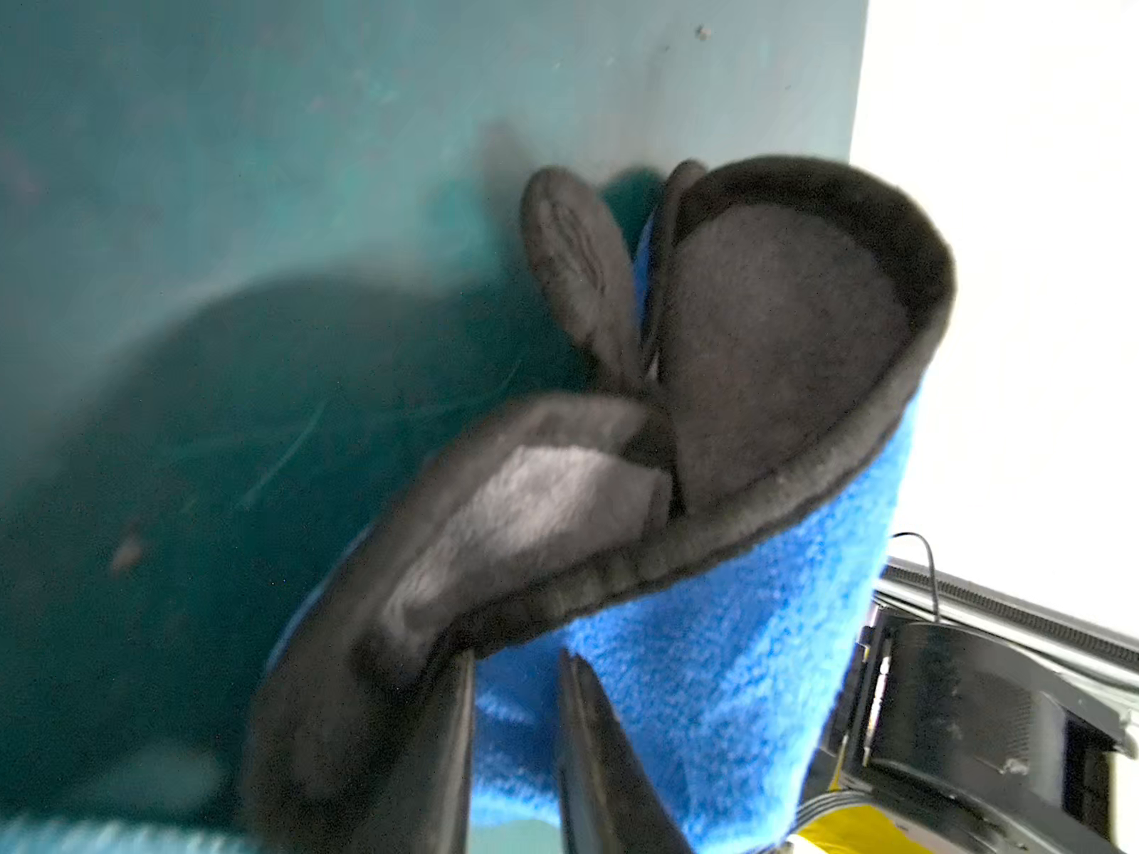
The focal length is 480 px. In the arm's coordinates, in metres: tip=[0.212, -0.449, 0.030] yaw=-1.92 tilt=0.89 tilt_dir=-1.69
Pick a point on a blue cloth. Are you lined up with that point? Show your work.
Blue cloth: pixel (721, 660)
Spot straight below the gripper: (525, 688)
Offset right in the picture ≈ 0.029 m
Offset up in the picture ≈ 0.003 m
Picture right, in the arm's axes = (cos(yaw), sin(yaw)) = (cos(-1.92), sin(-1.92)) = (-0.342, -0.940)
Picture up, in the arm's axes = (-sin(yaw), cos(yaw)) = (0.940, -0.342)
Move = offset right * picture right + offset up * picture up = 0.029 * (-0.342, -0.940) + 0.003 * (0.940, -0.342) = (-0.007, -0.028) m
Goal = tip + move = (0.212, -0.449) + (-0.007, -0.028) = (0.205, -0.477) m
Distance to move = sqrt((-0.007)^2 + (-0.028)^2) = 0.029 m
Lined up (within 0.02 m)? 0.029 >= 0.02, so no
